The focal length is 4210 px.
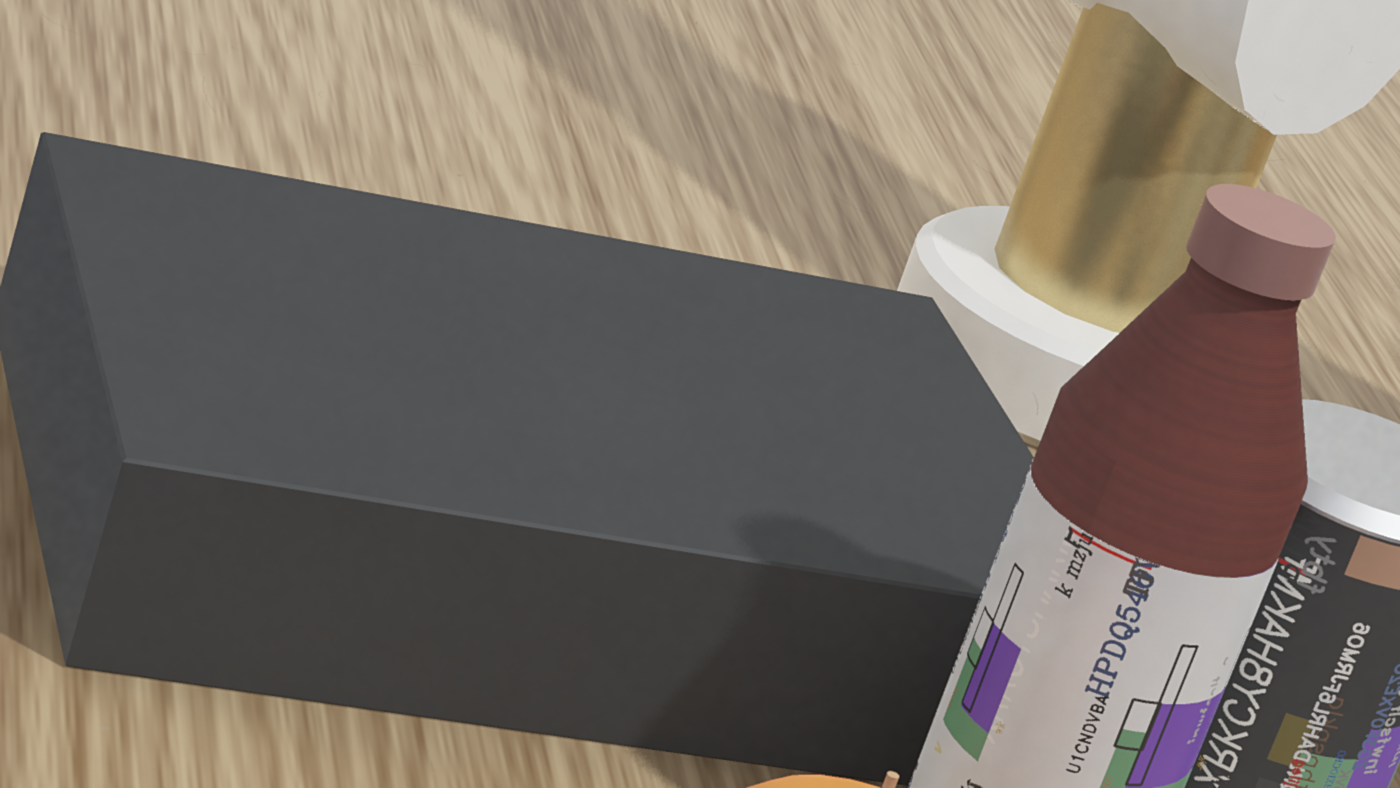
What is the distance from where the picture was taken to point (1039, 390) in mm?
1241

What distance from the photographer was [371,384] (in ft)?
3.329

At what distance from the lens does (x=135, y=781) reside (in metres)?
0.927

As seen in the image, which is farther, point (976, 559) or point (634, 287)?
point (634, 287)

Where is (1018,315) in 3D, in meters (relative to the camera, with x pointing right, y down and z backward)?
(0.094, -0.023, -1.245)

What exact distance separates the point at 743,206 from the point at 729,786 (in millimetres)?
380

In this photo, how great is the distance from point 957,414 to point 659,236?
0.223m

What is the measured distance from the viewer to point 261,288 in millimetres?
1045

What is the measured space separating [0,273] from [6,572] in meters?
0.166

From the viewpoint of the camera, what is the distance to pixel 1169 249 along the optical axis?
4.093ft

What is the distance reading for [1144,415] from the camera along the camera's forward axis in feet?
3.012

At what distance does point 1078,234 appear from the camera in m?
1.250

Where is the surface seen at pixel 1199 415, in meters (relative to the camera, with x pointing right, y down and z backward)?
(0.109, 0.005, -0.915)

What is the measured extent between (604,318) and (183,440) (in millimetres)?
168

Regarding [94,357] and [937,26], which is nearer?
[94,357]

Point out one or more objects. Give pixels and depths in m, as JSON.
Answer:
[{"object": "box", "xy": [493, 466], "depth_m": 0.995}]

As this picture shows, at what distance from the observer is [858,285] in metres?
1.170

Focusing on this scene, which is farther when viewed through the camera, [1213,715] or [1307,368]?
[1307,368]
